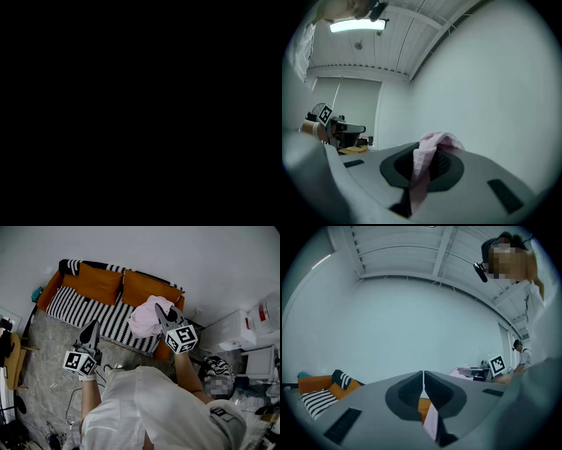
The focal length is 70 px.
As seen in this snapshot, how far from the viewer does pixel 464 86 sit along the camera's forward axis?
578 mm

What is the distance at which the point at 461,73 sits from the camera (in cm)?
59.8

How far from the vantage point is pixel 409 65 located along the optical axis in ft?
5.962

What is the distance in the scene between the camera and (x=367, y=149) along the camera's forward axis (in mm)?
1388

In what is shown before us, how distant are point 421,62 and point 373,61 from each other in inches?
60.49

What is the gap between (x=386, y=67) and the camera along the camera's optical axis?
6.015 ft

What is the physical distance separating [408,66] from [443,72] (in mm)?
1494

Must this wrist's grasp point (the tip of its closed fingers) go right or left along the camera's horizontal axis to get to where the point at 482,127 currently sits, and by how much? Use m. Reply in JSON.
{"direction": "right", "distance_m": 0.464}

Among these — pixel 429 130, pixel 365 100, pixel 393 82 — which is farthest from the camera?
pixel 393 82

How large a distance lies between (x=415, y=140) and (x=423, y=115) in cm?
65.8

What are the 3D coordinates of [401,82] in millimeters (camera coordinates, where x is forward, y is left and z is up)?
(2180, 752, 982)

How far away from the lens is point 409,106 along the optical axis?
6.996ft

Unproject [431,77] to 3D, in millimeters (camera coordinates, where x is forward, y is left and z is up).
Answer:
(1180, -154, 639)

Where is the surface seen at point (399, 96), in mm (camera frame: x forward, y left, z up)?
(2066, 751, 462)

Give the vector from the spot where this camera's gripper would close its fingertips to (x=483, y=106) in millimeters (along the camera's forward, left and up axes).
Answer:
(300, -476, 88)

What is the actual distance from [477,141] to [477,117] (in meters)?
0.198

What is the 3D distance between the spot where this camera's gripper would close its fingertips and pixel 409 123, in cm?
188.7

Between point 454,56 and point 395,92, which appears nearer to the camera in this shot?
point 454,56

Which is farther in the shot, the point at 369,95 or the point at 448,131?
the point at 369,95

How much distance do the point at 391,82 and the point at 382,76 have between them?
0.421 m

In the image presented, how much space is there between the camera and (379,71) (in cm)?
183.5

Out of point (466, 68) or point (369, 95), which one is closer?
point (466, 68)

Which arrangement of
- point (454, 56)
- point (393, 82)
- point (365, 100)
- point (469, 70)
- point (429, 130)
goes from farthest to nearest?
point (393, 82) → point (365, 100) → point (429, 130) → point (454, 56) → point (469, 70)

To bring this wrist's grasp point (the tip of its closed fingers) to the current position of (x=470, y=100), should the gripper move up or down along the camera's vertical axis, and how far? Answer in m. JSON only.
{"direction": "up", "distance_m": 0.144}

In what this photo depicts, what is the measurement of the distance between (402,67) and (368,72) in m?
1.225

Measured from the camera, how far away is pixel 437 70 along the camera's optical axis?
100.0 cm

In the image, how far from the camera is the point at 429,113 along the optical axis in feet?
3.548
